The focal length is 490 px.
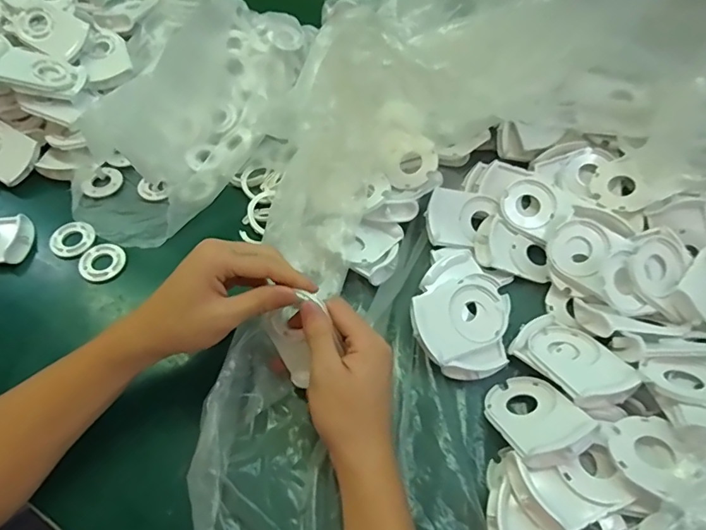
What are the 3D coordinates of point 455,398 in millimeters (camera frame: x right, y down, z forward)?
(85, 112, 421)

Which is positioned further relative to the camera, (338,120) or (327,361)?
(338,120)

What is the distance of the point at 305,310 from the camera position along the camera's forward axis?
1.178ft

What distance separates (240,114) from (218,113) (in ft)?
0.09

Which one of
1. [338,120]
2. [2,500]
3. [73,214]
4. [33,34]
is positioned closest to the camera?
[2,500]

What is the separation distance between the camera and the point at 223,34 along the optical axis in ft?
2.02

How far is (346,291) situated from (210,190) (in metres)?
0.19

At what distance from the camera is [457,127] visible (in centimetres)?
52.0

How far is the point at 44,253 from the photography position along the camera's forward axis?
48.0 centimetres

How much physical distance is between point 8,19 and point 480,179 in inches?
22.98

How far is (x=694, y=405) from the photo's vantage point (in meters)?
0.35

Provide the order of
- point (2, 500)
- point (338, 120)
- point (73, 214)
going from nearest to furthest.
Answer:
point (2, 500) → point (338, 120) → point (73, 214)

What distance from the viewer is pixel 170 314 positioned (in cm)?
33.6

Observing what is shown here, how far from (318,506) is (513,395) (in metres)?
0.18

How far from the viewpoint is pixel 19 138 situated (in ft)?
1.71

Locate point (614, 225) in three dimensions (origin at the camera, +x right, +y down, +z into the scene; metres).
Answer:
(0.234, -0.036, 0.468)

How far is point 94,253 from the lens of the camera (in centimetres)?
47.7

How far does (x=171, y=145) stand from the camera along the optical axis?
550mm

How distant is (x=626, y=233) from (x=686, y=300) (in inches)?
2.86

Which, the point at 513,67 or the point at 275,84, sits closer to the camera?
the point at 513,67

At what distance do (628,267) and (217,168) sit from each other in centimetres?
40.6

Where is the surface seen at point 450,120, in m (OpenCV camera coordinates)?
(0.099, -0.150, 0.521)

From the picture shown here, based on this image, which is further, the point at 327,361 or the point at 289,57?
the point at 289,57
